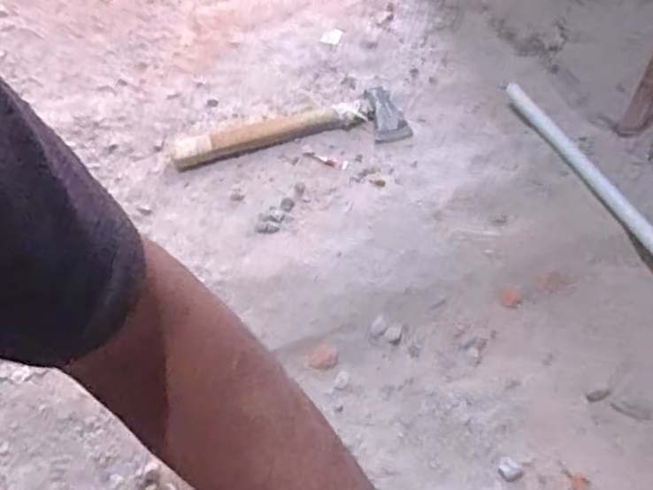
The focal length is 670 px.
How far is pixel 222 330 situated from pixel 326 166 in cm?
53.8

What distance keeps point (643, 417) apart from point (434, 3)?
2.312 feet

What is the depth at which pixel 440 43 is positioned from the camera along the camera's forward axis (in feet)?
3.256

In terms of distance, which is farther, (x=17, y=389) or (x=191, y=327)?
(x=17, y=389)

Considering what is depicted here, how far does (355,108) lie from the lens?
0.892 meters

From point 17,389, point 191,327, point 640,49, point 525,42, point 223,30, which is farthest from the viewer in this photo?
point 223,30

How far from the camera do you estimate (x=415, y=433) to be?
0.634 meters

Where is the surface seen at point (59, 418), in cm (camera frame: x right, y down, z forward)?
(-24.7, 16.1, 62.1)

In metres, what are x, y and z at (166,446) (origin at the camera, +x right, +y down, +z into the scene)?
(-0.078, 0.099, 0.329)

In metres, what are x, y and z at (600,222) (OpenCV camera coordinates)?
(0.315, -0.026, 0.771)

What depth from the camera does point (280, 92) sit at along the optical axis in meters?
0.938

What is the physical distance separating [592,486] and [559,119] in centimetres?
49.0

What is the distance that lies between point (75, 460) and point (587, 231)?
58.7 cm

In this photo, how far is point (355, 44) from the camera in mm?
1016

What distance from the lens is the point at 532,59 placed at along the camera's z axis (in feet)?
3.028

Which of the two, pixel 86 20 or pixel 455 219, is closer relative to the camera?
pixel 455 219

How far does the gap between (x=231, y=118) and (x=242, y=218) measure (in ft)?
0.597

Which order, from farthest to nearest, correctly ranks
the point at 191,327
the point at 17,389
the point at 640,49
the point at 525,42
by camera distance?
the point at 525,42, the point at 640,49, the point at 17,389, the point at 191,327

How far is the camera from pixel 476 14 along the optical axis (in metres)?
1.041

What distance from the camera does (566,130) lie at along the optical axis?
0.885 m

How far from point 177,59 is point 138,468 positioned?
0.611 metres

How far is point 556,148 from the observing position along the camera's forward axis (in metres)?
0.836

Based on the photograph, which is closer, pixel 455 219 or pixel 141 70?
pixel 455 219
